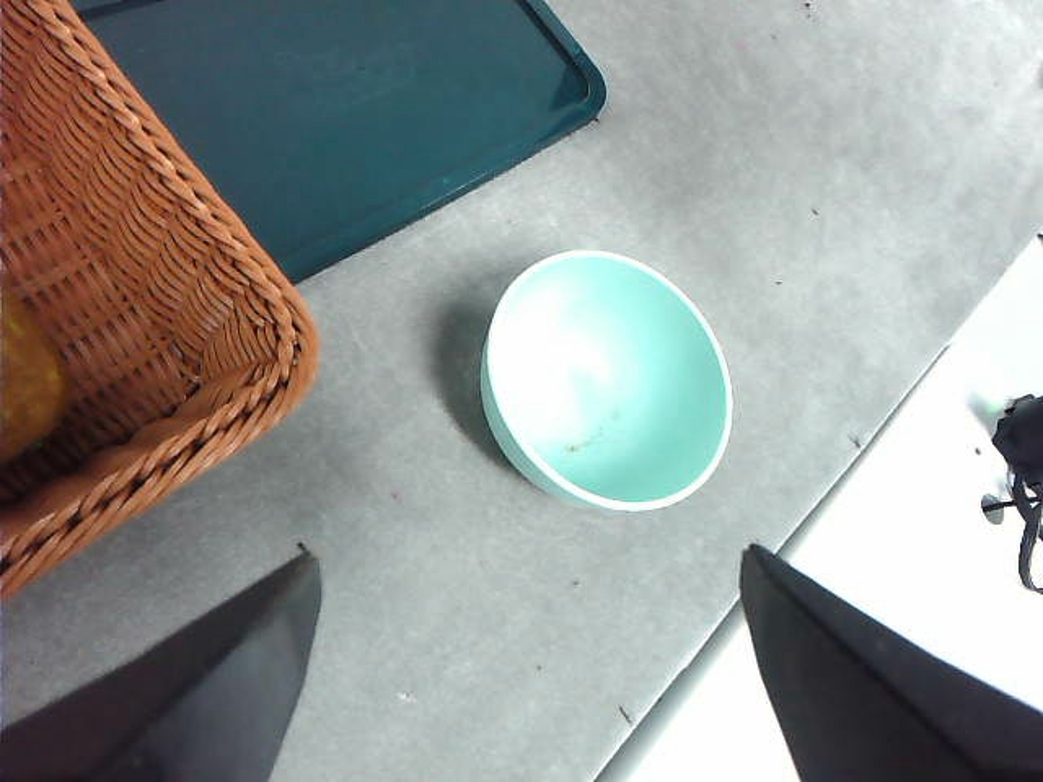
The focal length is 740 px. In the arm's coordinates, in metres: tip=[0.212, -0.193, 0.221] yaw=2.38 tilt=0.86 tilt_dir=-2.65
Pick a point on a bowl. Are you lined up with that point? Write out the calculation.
Bowl: at (607, 380)
Going straight down, the gripper lands at: (363, 672)
Error right in the image: about 0.111 m
Error up in the image: about 0.146 m
Image right, in the arm's axes = (cos(yaw), sin(yaw)) = (cos(2.38), sin(2.38)) = (-0.724, 0.690)
Image up, in the arm's axes = (-sin(yaw), cos(yaw)) = (-0.690, -0.724)
Move = error right * image right + error up * image up = 0.111 * (-0.724, 0.690) + 0.146 * (-0.690, -0.724) = (-0.181, -0.029) m
New position = tip + move = (0.212, -0.193) + (-0.181, -0.029) = (0.031, -0.222) m
Length of the move = sqrt((-0.181)^2 + (-0.029)^2) = 0.183 m
Lined up (within 0.02 m)? 0.183 >= 0.02, so no
